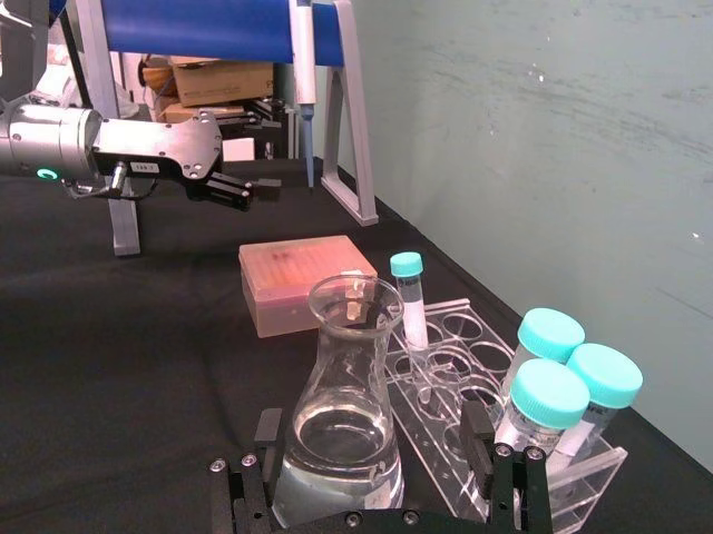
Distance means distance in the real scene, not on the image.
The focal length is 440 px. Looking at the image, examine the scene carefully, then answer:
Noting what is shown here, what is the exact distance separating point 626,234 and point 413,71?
0.623m

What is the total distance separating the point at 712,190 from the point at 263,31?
564mm

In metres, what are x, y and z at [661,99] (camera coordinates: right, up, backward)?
(0.395, 0.218, -0.559)

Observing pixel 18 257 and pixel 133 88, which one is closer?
pixel 18 257

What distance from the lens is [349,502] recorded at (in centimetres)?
23.4

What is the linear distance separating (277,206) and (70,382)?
0.376 meters

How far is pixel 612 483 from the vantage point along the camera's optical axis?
307mm

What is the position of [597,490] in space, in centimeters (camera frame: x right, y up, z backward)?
(14.4, -13.2, -25.8)

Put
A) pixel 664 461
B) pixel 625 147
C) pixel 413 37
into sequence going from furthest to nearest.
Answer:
pixel 413 37
pixel 625 147
pixel 664 461

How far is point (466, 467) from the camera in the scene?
27.0 centimetres

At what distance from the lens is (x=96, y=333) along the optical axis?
0.385 m

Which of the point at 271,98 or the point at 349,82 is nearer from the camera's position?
the point at 349,82

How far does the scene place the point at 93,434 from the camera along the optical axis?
0.299m

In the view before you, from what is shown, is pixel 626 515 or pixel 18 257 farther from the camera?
pixel 18 257

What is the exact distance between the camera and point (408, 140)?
3.599 ft

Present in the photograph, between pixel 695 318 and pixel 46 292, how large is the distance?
2.497ft

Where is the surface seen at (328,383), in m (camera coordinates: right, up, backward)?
(-0.013, -0.057, -0.217)

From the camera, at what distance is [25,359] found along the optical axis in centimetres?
35.2

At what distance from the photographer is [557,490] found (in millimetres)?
246

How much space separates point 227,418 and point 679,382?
60.9cm

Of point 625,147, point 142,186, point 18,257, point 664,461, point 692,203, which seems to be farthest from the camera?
point 625,147

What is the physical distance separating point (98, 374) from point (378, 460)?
0.242m

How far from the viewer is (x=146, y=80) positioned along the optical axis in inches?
79.38
